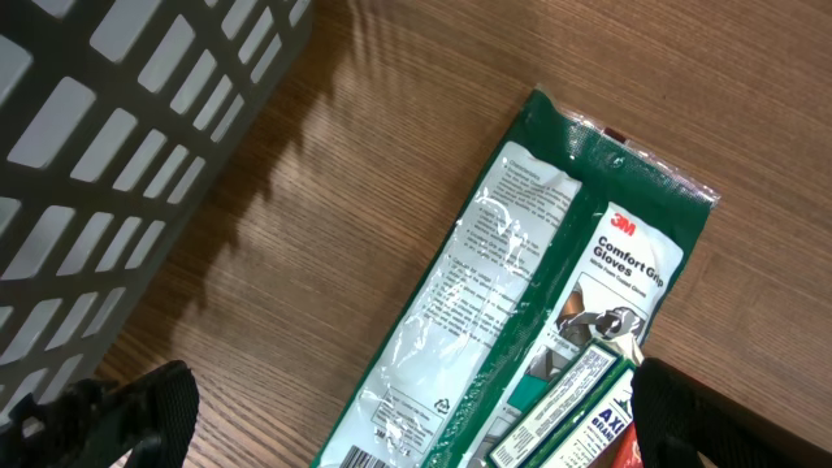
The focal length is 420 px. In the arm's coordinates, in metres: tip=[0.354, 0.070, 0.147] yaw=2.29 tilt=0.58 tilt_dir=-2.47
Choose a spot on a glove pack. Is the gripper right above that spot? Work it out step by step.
Glove pack: pixel (521, 299)
Spot straight below the gripper: (407, 327)
Offset right in the image ≈ 0.064 m
Offset up in the image ≈ 0.016 m
Image right, in the arm's axes = (cos(yaw), sin(yaw)) = (cos(2.29), sin(2.29)) = (-0.659, 0.752)
Image up, in the arm's axes = (-sin(yaw), cos(yaw)) = (-0.752, -0.659)
Move = offset right × image right + offset up × image up = 0.064 × (-0.659, 0.752) + 0.016 × (-0.752, -0.659) = (-0.054, 0.038) m
Target = tip + move = (0.354, 0.070) + (-0.054, 0.038) = (0.300, 0.108) m
Length of the move = √((-0.054)² + 0.038²) = 0.066 m
Lined up (within 0.02 m)? 0.066 ≥ 0.02, so no
